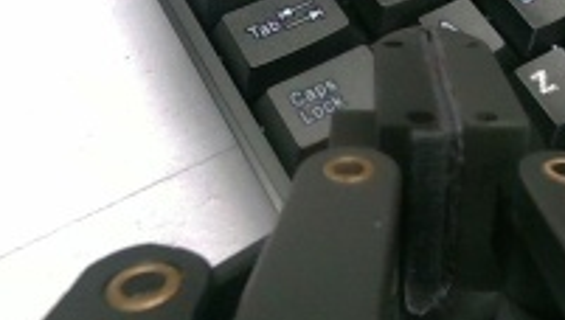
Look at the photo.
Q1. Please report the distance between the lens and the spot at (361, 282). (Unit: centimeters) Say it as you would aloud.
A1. Six centimetres.

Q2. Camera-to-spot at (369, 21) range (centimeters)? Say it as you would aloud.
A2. Twelve centimetres.

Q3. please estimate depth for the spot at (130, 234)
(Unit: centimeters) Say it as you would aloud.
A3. Twelve centimetres.

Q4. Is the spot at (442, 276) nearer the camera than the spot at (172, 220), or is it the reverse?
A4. The spot at (442, 276).

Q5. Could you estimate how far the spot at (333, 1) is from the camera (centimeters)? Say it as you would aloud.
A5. Twelve centimetres.

